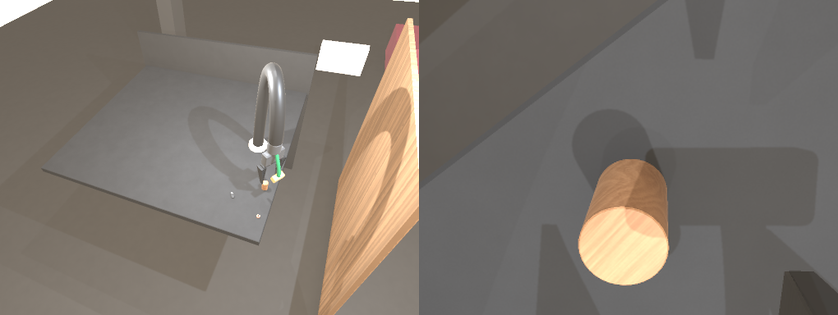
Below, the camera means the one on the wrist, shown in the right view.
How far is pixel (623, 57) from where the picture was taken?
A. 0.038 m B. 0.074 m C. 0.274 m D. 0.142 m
D
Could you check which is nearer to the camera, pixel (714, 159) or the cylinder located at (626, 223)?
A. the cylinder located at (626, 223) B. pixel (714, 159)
A
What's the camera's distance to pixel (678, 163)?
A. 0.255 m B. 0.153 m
B
